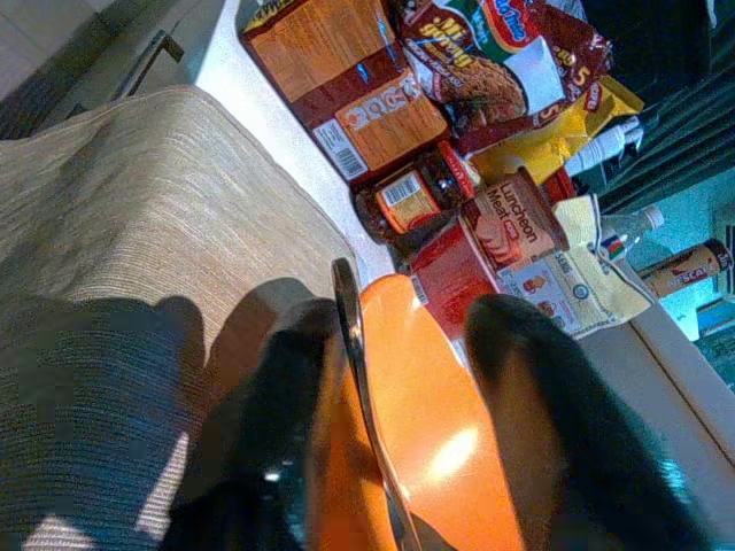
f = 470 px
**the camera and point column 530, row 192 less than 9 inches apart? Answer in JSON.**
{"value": false}

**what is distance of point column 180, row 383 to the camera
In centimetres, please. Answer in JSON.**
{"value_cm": 14.4}

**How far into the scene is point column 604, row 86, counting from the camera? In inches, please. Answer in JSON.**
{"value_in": 18.6}

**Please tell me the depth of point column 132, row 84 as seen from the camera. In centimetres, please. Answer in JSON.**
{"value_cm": 38.8}

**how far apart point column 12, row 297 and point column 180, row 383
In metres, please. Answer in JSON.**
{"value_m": 0.068}

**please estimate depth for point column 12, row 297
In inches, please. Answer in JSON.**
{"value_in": 6.1}

